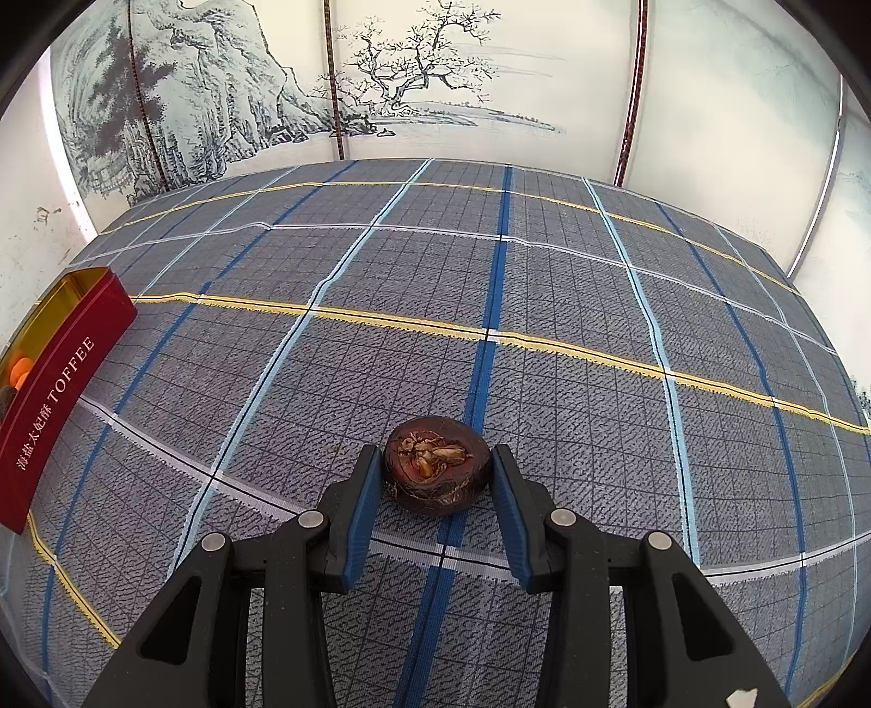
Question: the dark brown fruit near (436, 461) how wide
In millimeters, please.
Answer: ~34 mm.

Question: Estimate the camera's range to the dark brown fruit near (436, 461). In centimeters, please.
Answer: ~10.5 cm.

